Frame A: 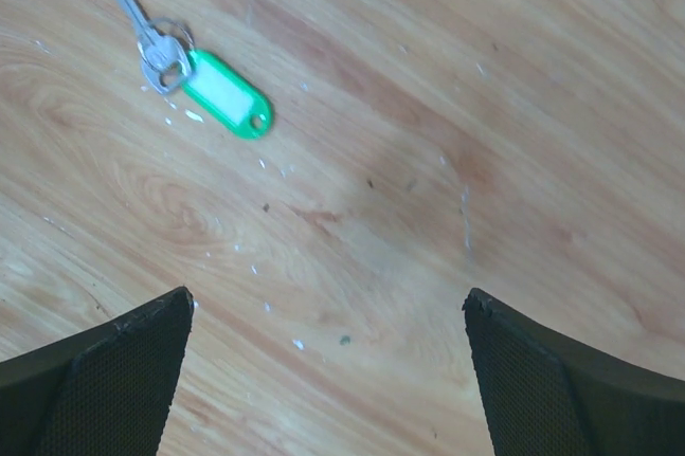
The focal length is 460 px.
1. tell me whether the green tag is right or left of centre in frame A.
Left.
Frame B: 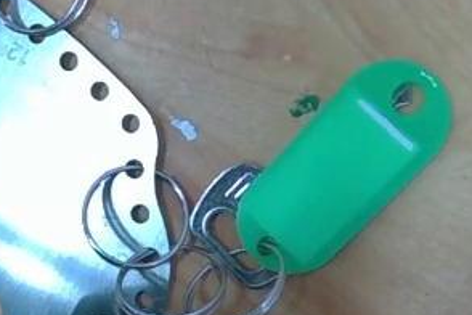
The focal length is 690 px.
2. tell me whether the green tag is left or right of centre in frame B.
Right.
